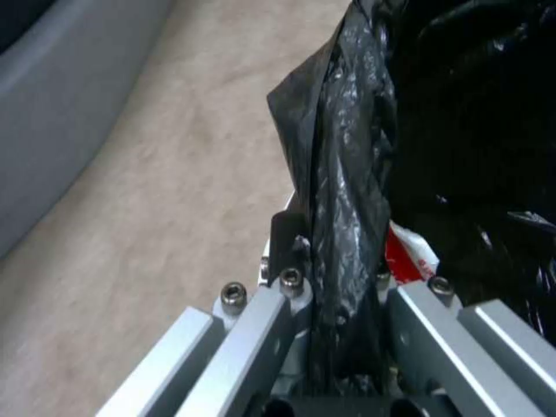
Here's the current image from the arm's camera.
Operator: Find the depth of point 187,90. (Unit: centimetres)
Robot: 64 centimetres
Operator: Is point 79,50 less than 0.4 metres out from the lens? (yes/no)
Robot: No
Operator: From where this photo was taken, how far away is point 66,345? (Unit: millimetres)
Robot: 411 millimetres
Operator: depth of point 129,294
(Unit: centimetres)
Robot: 44 centimetres
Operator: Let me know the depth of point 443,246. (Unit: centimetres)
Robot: 26 centimetres
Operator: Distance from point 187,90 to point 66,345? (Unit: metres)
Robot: 0.44 metres
